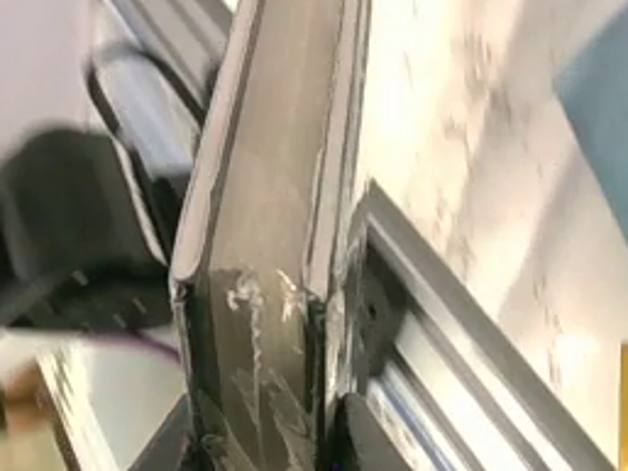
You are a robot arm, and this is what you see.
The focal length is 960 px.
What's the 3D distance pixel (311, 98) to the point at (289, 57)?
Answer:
About 8 mm
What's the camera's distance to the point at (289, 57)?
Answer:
About 112 mm
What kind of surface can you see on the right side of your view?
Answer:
There is a pale, whitish surface with faint marks and shadows on it.
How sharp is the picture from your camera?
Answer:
The picture is quite blurry, especially in the background.
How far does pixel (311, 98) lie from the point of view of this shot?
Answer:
About 107 mm
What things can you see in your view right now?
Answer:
I can see my gripper, a dark object with a thin black loop, silver metal rails, and part of a blue item at the edge.
